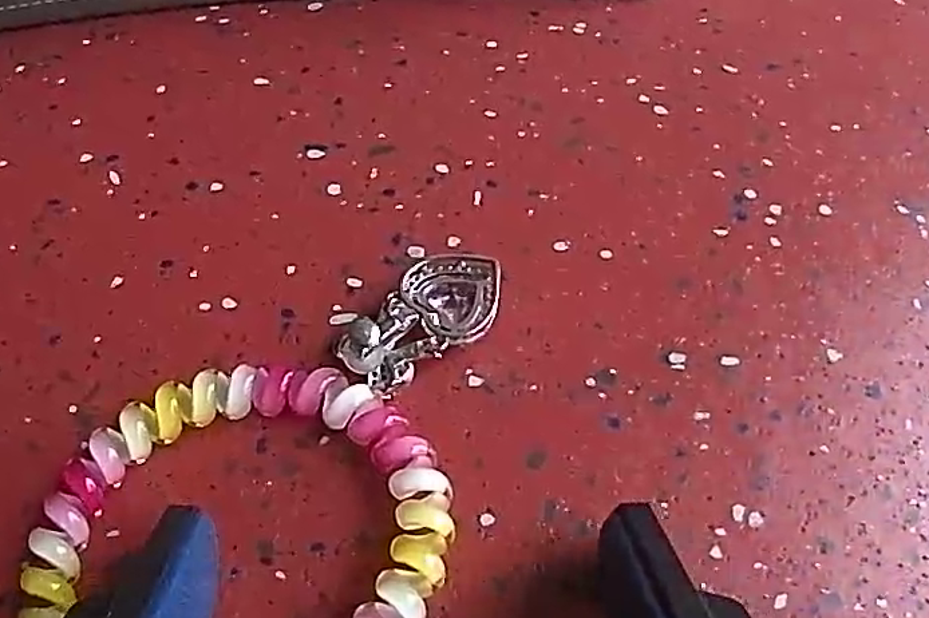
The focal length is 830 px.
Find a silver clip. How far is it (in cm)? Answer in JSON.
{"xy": [443, 302], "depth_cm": 14.7}
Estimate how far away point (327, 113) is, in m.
0.18
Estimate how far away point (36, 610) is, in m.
0.12
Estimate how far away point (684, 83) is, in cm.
19.1
